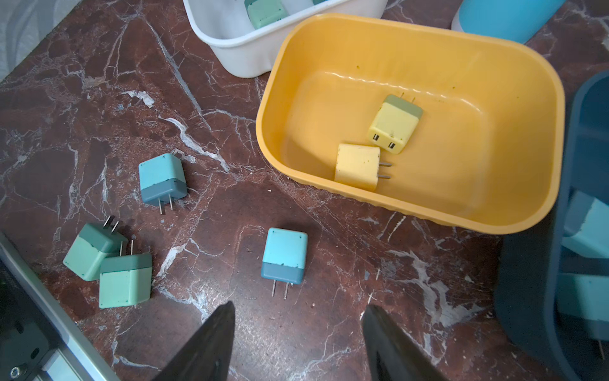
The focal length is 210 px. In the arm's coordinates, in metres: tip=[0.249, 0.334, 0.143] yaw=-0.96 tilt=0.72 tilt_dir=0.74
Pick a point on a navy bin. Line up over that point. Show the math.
Navy bin: pixel (527, 281)
Going straight down, the gripper lands at: (312, 277)
Offset right in the image ≈ 0.166 m
Offset up in the image ≈ 0.006 m
Image right, in the arm's axes = (cos(yaw), sin(yaw)) = (cos(-0.96), sin(-0.96)) = (0.574, -0.819)
Image up, in the arm's axes = (-sin(yaw), cos(yaw)) = (0.819, 0.574)
Move = offset right * image right + offset up * image up = 0.166 * (0.574, -0.819) + 0.006 * (0.819, 0.574) = (0.100, -0.133) m
Target = tip + move = (0.249, 0.334) + (0.100, -0.133) = (0.349, 0.201) m
Distance to move = sqrt(0.100^2 + (-0.133)^2) = 0.166 m
Lined up before moving (within 0.02 m)? 0.166 >= 0.02, so no
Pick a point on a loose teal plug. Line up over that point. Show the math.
Loose teal plug: pixel (284, 256)
Going straight down, the gripper lands at: (312, 277)
Offset right in the image ≈ -0.026 m
Offset up in the image ≈ 0.021 m
Image right, in the arm's axes = (cos(yaw), sin(yaw)) = (cos(-0.96), sin(-0.96)) = (0.574, -0.819)
Image up, in the arm's axes = (-sin(yaw), cos(yaw)) = (0.819, 0.574)
Move = offset right * image right + offset up * image up = -0.026 * (0.574, -0.819) + 0.021 * (0.819, 0.574) = (0.002, 0.033) m
Target = tip + move = (0.249, 0.334) + (0.002, 0.033) = (0.251, 0.367) m
Distance to move = sqrt(0.002^2 + 0.033^2) = 0.033 m
Lined up before moving (within 0.02 m)? 0.033 >= 0.02, so no
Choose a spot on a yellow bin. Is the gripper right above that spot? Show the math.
Yellow bin: pixel (527, 132)
Going straight down, the gripper lands at: (312, 277)
Offset right in the image ≈ 0.196 m
Offset up in the image ≈ 0.123 m
Image right, in the arm's axes = (cos(yaw), sin(yaw)) = (cos(-0.96), sin(-0.96)) = (0.574, -0.819)
Image up, in the arm's axes = (-sin(yaw), cos(yaw)) = (0.819, 0.574)
Move = offset right * image right + offset up * image up = 0.196 * (0.574, -0.819) + 0.123 * (0.819, 0.574) = (0.213, -0.090) m
Target = tip + move = (0.249, 0.334) + (0.213, -0.090) = (0.462, 0.244) m
Distance to move = sqrt(0.213^2 + (-0.090)^2) = 0.231 m
Lined up (within 0.02 m)? 0.231 >= 0.02, so no
